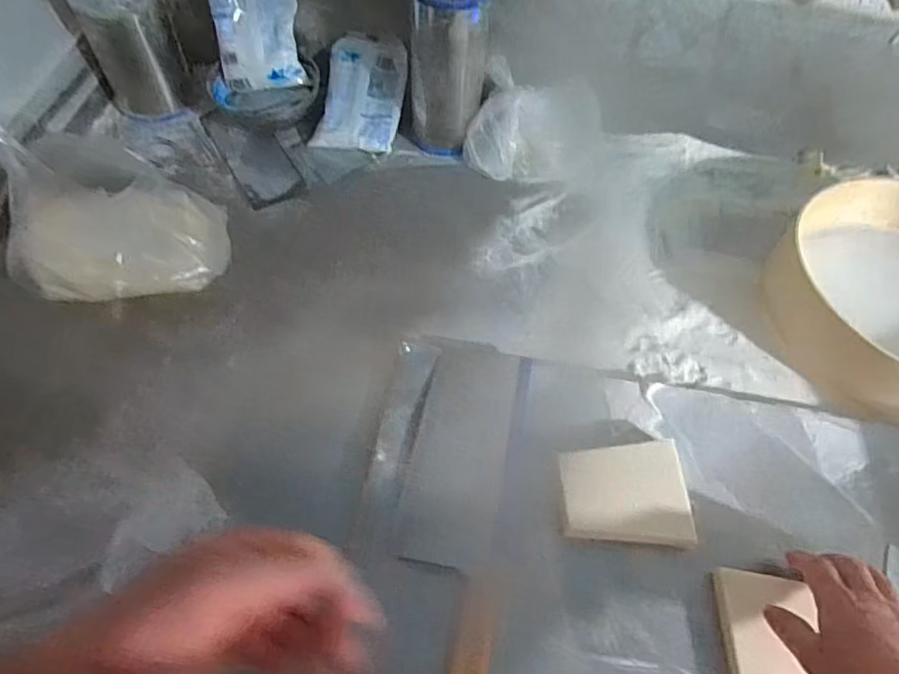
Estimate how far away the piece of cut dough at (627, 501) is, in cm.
51.6
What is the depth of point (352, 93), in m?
0.751
